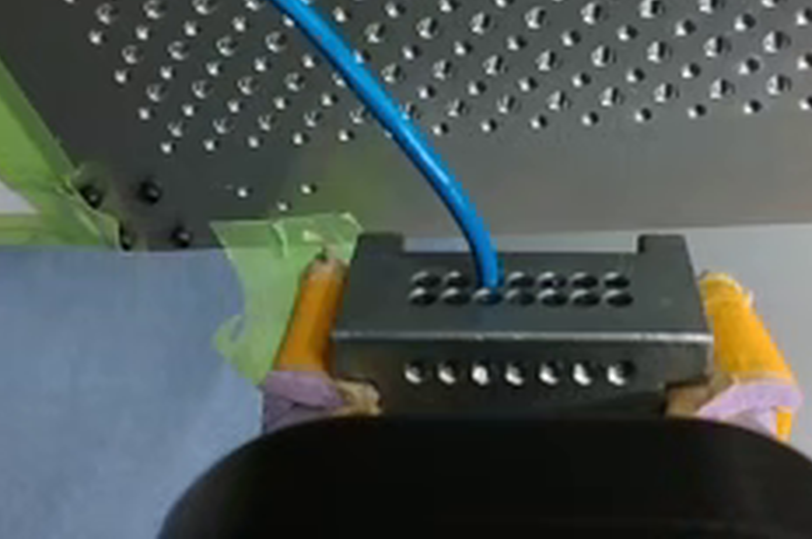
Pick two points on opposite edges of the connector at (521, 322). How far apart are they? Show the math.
True span ~ 4.1 cm
Edges: (334, 322), (708, 322)
Span in pixels = 708 - 334 = 374 px
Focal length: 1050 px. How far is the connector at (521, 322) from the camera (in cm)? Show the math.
Depth = focal length * true span / span in pixels = 1050 * 4.1 / 374 = 11.5 cm
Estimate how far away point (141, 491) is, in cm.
68.3
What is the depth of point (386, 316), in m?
0.12
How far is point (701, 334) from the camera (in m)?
0.11
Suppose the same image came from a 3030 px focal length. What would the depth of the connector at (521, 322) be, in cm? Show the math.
Depth = focal length * true span / span in pixels = 3030 * 4.1 / 374 = 33.2 cm
